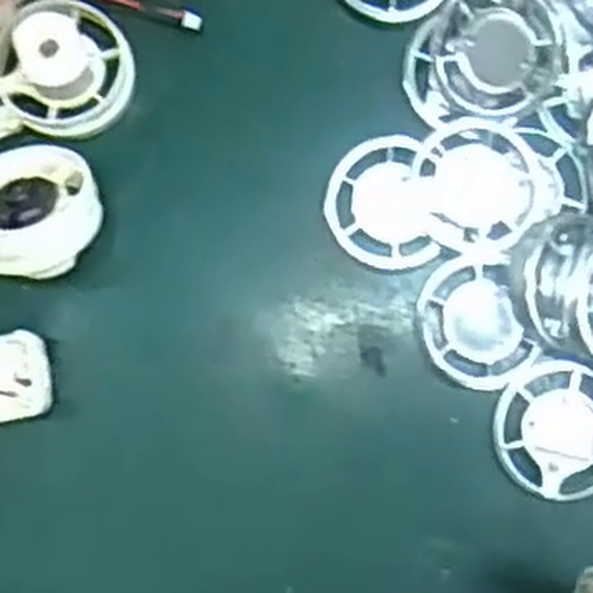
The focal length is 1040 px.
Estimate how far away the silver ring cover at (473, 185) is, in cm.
30.4
